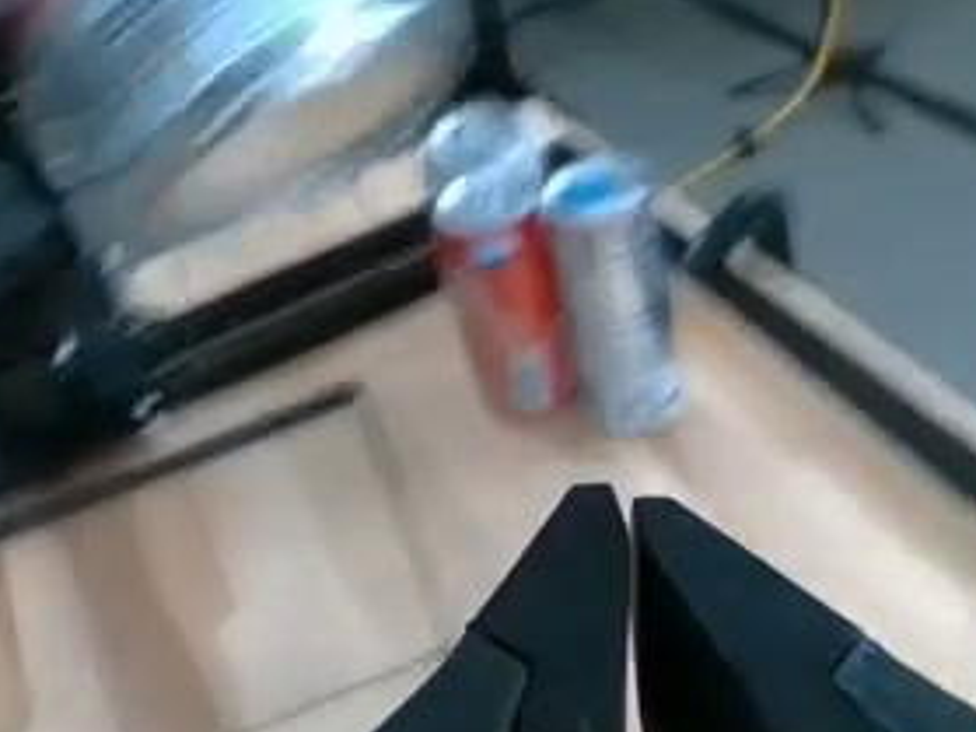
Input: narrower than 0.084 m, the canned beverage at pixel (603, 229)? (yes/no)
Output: Yes
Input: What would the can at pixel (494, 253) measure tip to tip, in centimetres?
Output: 13 cm
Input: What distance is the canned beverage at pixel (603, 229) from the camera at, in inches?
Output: 20 in
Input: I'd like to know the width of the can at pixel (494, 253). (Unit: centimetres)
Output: 5 cm
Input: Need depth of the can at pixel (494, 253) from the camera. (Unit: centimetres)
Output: 54 cm
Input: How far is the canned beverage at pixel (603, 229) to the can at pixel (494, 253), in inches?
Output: 2 in
